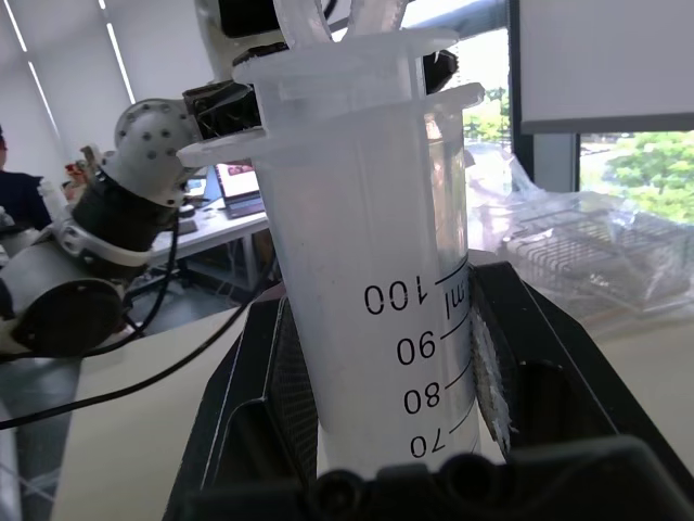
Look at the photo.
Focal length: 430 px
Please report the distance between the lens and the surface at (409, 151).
Approx. 67 mm.

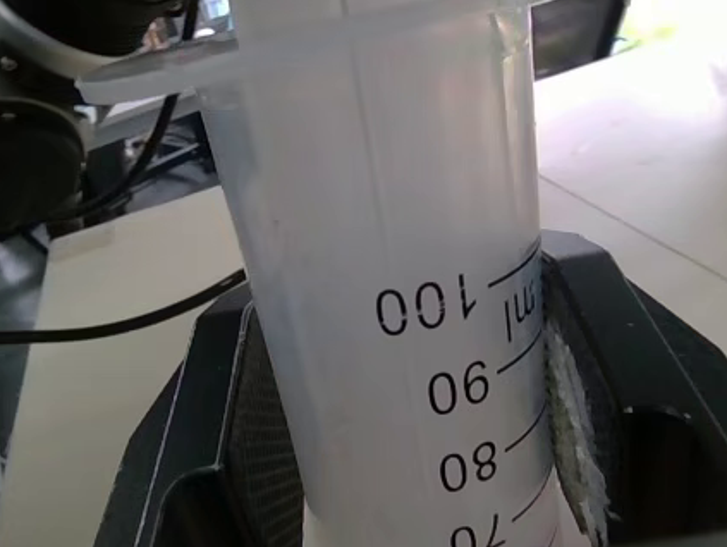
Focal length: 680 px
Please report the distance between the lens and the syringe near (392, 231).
Approx. 67 mm.

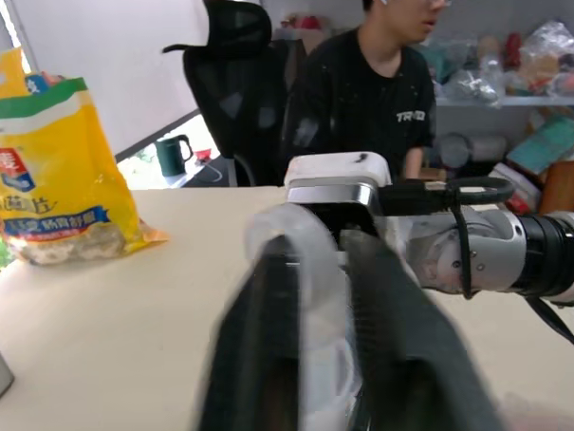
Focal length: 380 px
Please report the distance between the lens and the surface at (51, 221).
Approx. 463 mm.

